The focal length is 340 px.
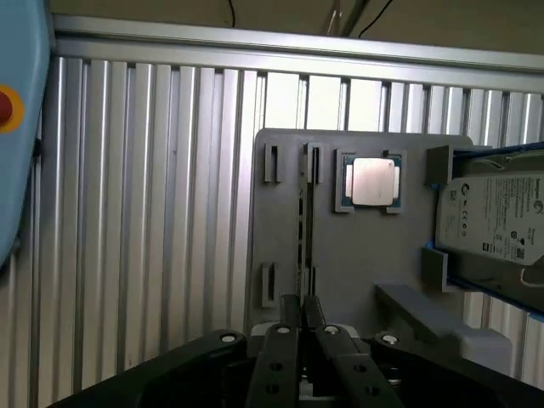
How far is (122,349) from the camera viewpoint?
0.316 metres

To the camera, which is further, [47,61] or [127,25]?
[127,25]

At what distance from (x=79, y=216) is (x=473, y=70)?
0.403 meters

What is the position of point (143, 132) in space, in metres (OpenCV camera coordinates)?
(-0.119, -0.071, 0.310)

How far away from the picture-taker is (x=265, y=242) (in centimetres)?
31.1

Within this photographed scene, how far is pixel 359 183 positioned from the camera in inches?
11.71

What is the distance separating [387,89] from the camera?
1.054ft

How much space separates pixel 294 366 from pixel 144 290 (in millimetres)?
265

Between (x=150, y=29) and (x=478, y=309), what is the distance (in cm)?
41.5

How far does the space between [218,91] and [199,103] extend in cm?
2.2

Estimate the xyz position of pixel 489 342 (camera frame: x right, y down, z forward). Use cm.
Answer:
(12.0, 7.4, 18.2)

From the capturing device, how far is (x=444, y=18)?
1.174m

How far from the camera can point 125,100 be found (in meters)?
0.308

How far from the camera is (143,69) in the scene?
12.09 inches

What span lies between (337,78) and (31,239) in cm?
32.3

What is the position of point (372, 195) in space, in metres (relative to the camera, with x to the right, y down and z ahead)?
(0.091, -0.011, 0.298)

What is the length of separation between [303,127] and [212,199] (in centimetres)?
10.9

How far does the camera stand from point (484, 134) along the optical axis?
326 millimetres

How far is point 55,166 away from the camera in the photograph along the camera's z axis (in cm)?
30.7

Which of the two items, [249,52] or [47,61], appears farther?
[249,52]

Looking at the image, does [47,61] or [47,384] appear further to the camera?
[47,384]
